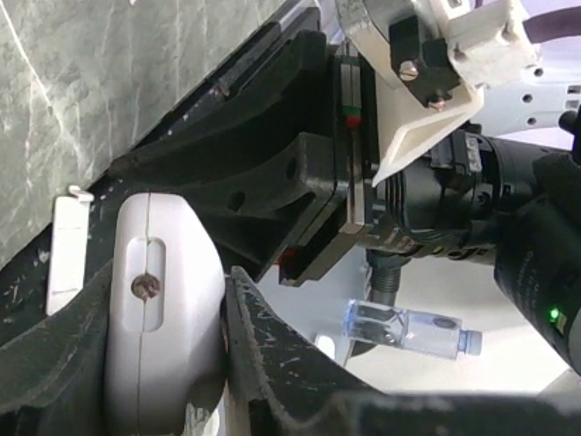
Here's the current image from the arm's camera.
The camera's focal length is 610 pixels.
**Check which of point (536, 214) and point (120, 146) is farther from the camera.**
I think point (120, 146).

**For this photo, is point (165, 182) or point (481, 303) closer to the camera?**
Point (165, 182) is closest.

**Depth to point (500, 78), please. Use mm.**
About 171 millimeters from the camera.

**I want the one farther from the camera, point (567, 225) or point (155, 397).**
Point (567, 225), I'd say.

